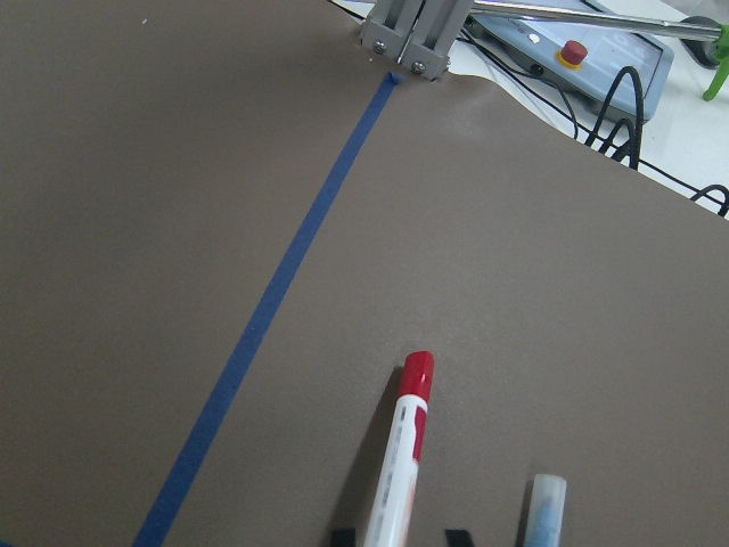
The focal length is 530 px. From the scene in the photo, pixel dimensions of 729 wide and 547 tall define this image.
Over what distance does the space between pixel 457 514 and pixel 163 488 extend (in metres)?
0.132

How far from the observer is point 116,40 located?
1.098ft

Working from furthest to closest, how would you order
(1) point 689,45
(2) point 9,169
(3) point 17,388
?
(1) point 689,45, (2) point 9,169, (3) point 17,388

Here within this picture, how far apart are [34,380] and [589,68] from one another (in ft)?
2.217

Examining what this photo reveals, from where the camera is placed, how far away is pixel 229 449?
0.230m

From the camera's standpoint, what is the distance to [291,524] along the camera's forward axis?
0.223 meters

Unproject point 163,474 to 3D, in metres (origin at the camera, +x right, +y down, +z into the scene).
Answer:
(-0.083, 0.082, 0.217)

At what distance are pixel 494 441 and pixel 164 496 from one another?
16.0 cm

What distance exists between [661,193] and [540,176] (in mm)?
121

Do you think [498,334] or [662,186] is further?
[662,186]

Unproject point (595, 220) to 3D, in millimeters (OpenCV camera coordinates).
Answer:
(172, -41, 394)

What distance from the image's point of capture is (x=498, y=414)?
282 millimetres

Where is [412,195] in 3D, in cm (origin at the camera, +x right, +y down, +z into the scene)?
(3.2, -5.3, 34.7)

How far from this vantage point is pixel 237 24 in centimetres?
38.0

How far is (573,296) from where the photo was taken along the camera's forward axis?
346 mm

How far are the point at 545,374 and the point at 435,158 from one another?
0.164 metres

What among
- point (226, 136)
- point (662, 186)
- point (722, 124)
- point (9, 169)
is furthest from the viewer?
point (722, 124)

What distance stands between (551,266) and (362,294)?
0.141m

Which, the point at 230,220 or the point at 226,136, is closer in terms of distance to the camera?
the point at 230,220

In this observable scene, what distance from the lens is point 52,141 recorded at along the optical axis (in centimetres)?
28.2

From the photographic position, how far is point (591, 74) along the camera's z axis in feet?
2.144

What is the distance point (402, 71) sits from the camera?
405 millimetres
